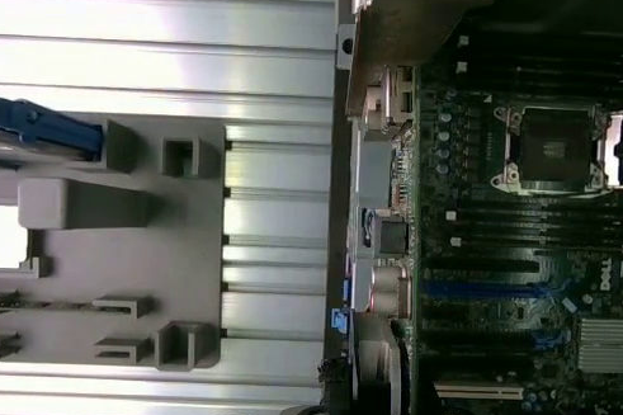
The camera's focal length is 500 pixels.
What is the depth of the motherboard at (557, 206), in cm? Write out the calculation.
Actual size ~ 30.3 cm
Edge pixels: (550, 412), (564, 42)
Apparent size = sqrt((564 - 550)**2 + (412 - 42)**2) = 370 px
Depth = focal length * actual size / apparent size = 500 * 30.3 / 370 = 40.9 cm
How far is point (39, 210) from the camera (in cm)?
27.4
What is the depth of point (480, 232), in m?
0.404
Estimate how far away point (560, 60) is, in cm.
40.0
